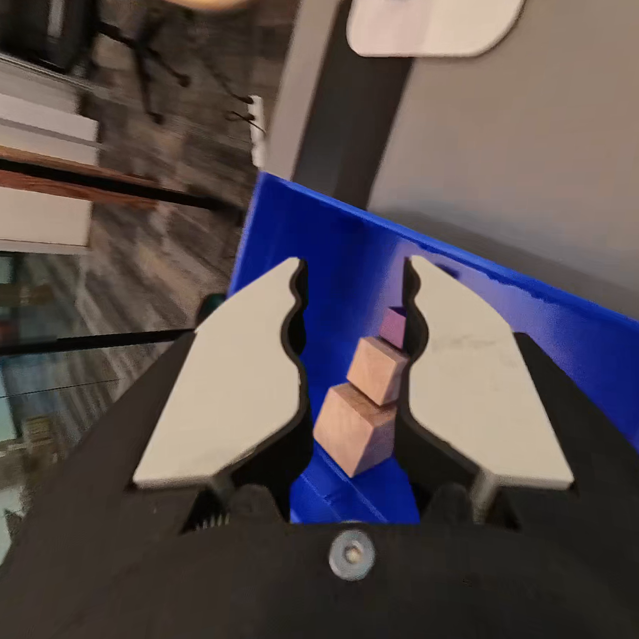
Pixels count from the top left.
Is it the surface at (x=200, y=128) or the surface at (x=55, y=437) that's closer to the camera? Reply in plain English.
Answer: The surface at (x=200, y=128) is nearer the lens.
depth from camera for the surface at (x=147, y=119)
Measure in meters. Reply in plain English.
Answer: About 2.58 m.
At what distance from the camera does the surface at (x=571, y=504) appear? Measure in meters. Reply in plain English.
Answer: Estimated at 0.06 m.
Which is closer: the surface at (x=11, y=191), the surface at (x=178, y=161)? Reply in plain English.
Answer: The surface at (x=178, y=161) sits closer.
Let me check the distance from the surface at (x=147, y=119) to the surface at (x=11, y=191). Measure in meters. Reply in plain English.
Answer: They're about 1.43 m apart.
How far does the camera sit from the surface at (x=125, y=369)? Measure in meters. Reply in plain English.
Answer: Close to 2.99 m.
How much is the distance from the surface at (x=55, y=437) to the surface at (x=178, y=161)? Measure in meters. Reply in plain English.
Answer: That's roughly 3.81 m.
